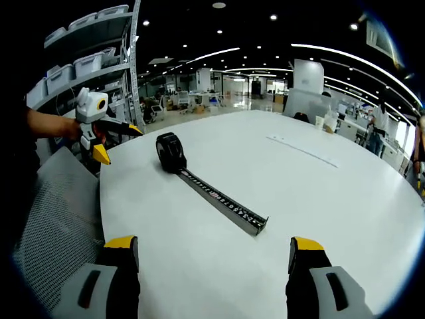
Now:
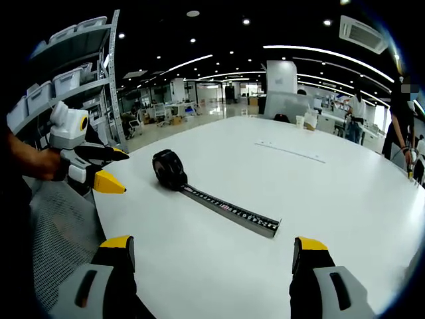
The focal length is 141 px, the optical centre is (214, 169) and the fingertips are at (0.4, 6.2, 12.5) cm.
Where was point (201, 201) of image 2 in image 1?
[194, 185]
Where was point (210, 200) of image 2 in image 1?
[202, 186]
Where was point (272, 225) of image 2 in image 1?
[257, 221]
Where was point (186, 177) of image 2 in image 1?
[185, 161]
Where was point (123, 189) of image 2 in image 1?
[108, 161]
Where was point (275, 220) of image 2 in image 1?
[261, 217]
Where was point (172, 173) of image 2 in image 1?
[171, 155]
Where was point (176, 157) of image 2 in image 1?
[177, 140]
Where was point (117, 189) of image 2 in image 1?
[103, 159]
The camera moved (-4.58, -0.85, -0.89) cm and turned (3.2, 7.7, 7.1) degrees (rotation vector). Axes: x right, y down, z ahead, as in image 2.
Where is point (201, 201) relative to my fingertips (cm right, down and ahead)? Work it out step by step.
In image 1: (194, 185)
Lens distortion: small
With the camera's turn undone = (194, 185) rotated by (-3.2, -7.7, -7.1) degrees = (177, 197)
Disparity in x = 177 - 201 = -24 px
Pixels from centre = 177 - 214 = -37 px
Depth = (focal length * move right - pixels from centre * move ahead) / disparity = (141 * (-4.58) - (-37) * (-0.89)) / (-24) = (-645.78 - 32.93) / (-24) = -678.71 / (-24) = 28.3 cm
Right of the camera = (x - centre x) * depth / focal length = (201 - 214) * 28.3 / 141 = -2.6 cm
Down from the camera = (y - centre y) * depth / focal length = (201 - 169) * 28.3 / 141 = 6.4 cm
Offset = (right, down, depth) - fingertips = (-2.6, 6.4, 28.3) - (0.4, 6.2, 12.5) = (-3.0, 0.2, 15.8) cm
Would the fingertips close on that exact spot? no
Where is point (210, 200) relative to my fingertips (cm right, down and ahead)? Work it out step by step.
In image 1: (202, 186)
Lens distortion: small
With the camera's turn undone = (202, 186) rotated by (-3.2, -7.7, -7.1) degrees = (185, 197)
Disparity in x = 185 - 210 = -25 px
Pixels from centre = 185 - 214 = -29 px
Depth = (focal length * move right - pixels from centre * move ahead) / disparity = (141 * (-4.58) - (-29) * (-0.89)) / (-25) = (-645.78 - 25.81) / (-25) = -671.59 / (-25) = 26.9 cm
Right of the camera = (x - centre x) * depth / focal length = (210 - 214) * 26.9 / 141 = -0.8 cm
Down from the camera = (y - centre y) * depth / focal length = (200 - 169) * 26.9 / 141 = 5.9 cm
Offset = (right, down, depth) - fingertips = (-0.8, 5.9, 26.9) - (0.4, 6.2, 12.5) = (-1.2, -0.3, 14.4) cm
Would the fingertips close on that exact spot? no
